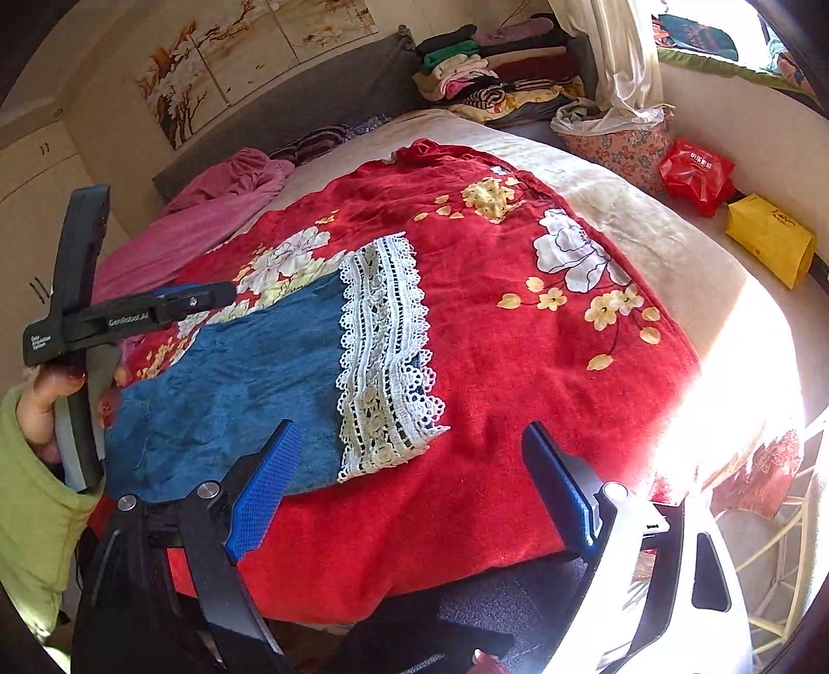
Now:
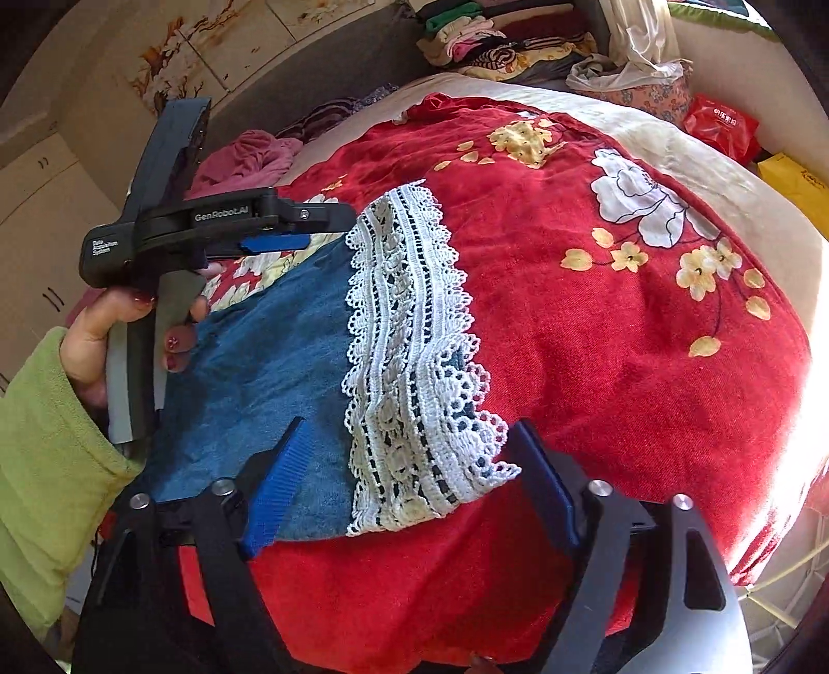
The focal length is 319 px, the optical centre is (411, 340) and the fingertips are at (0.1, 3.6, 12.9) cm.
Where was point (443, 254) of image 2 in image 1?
[413, 294]
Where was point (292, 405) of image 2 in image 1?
[295, 397]
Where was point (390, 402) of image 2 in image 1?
[371, 389]
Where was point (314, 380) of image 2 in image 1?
[314, 379]
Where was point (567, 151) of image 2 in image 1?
[522, 210]
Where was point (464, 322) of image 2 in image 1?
[422, 341]
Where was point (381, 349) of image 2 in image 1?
[365, 358]
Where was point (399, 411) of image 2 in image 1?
[377, 393]
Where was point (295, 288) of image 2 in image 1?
[296, 310]
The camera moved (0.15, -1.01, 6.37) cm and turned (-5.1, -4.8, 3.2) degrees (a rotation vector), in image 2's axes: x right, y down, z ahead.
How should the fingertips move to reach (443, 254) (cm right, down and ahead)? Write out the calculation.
Match in image 1: (413, 294)
Lens distortion: small
Corrected for the turn = (413, 294) rotated by (5.1, 4.8, -3.2) degrees = (437, 264)
Disparity in y = 264 − 254 = 10 px
Pixels from centre = 264 − 340 = -76 px
Depth = (focal length × move down − pixels from centre × move ahead) ÷ disparity = (319 × (-1.01) − (-76) × 6.37) ÷ 10 = (-322.19 − (-484.12)) ÷ 10 = 161.93 ÷ 10 = 16.2 cm
Right of the camera ≈ 1.7 cm
Down from the camera ≈ -4.5 cm
Offset = (right, down, depth) − fingertips = (1.7, -4.5, 16.2) − (0.1, 3.6, 12.9) = (1.6, -8.1, 3.3) cm
Between the fingers? no
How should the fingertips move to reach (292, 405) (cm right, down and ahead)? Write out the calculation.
Match in image 1: (295, 397)
Lens distortion: small
Corrected for the turn = (295, 397) rotated by (5.1, 4.8, -3.2) degrees = (328, 372)
Disparity in x = 328 − 292 = 36 px
Pixels from centre = 328 − 411 = -83 px
Depth = (focal length × move right − pixels from centre × move ahead) ÷ disparity = (319 × 0.15 − (-83) × 6.37) ÷ 36 = (47.85 − (-528.71)) ÷ 36 = 576.56 ÷ 36 = 16.0 cm
Right of the camera ≈ -6.4 cm
Down from the camera ≈ 3.4 cm
Offset = (right, down, depth) − fingertips = (-6.4, 3.4, 16.0) − (0.1, 3.6, 12.9) = (-6.5, -0.2, 3.1) cm
Between the fingers? no
